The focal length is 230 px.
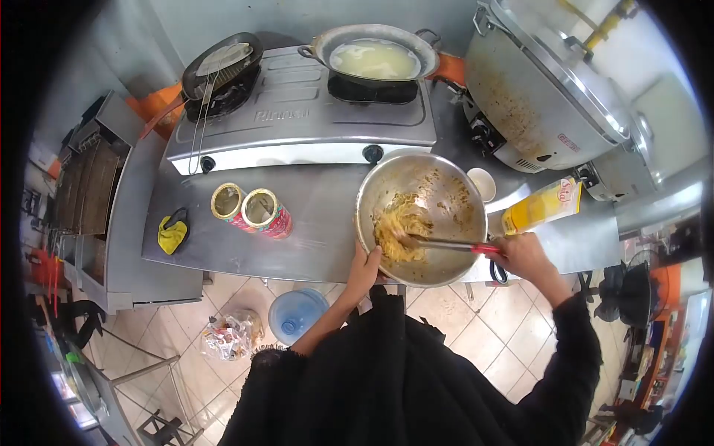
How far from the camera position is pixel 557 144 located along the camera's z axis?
33.4 cm

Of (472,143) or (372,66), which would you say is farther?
(472,143)

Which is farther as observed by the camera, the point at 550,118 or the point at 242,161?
the point at 242,161

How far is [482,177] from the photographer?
53.8 cm

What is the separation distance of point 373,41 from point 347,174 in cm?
36.7

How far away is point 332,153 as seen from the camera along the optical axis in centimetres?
49.4

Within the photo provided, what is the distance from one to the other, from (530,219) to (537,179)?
0.241 m

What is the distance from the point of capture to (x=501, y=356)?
1191 mm

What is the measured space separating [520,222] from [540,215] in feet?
0.201

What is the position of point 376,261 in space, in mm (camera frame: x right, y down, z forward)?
(14, 51, 393)

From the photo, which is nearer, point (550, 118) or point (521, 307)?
point (550, 118)

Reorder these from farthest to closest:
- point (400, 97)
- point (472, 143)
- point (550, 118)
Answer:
point (472, 143) → point (400, 97) → point (550, 118)

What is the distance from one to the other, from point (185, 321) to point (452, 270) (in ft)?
5.353

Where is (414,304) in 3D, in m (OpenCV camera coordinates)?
(0.280, 0.440, 1.319)

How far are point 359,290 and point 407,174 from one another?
0.277 m

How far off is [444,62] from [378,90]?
43.2cm

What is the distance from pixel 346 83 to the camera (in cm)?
44.6

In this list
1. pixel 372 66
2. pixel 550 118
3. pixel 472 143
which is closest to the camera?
pixel 550 118

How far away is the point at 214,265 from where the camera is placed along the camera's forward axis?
0.474 meters

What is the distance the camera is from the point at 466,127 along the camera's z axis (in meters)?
0.614

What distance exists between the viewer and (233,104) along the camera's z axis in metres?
0.430

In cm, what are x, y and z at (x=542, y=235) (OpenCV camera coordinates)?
(59.1, 1.3, 61.3)

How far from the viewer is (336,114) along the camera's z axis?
17.63 inches
